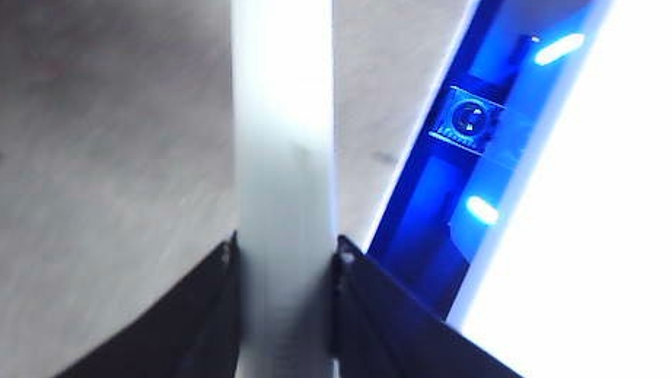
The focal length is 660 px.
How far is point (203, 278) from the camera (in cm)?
11.0
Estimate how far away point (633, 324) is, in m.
0.269
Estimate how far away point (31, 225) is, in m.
0.273
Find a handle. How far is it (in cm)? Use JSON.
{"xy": [280, 67], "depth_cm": 11.3}
